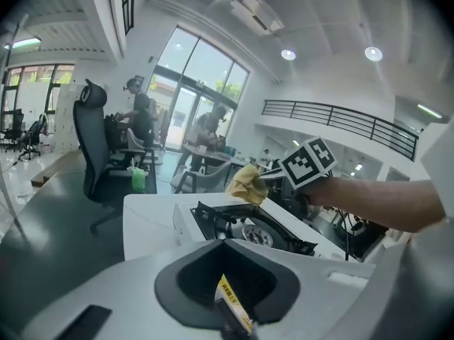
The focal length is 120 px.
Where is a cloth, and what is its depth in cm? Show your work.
Pixel: (248, 182)
Edge pixels: (233, 175), (267, 194)
Apparent size = √((267 - 233)² + (194 - 175)²) = 39 px
Physical size ≈ 11.4 cm
Distance from the camera = focal length × physical size / apparent size = 120 × 11.4 / 39 = 35.1 cm
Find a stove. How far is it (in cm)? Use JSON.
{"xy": [245, 227], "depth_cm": 24.6}
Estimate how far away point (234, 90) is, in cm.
410.7
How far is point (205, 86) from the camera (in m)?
3.608
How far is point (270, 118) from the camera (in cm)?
445.2
